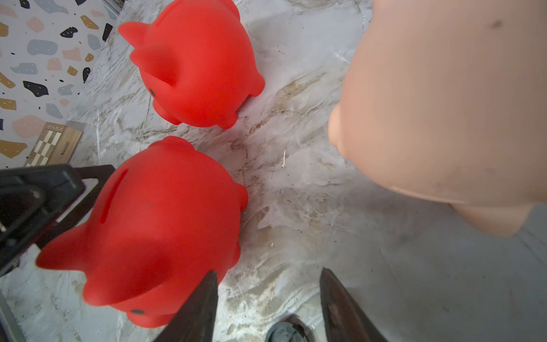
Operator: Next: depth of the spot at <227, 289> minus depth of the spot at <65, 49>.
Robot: -340 millimeters
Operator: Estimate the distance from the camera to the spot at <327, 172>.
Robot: 171 millimeters
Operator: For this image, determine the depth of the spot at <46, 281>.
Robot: 298 millimeters
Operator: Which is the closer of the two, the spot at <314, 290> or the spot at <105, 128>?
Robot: the spot at <314, 290>
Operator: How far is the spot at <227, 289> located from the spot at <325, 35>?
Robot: 265 millimeters
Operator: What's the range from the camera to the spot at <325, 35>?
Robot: 217 millimeters
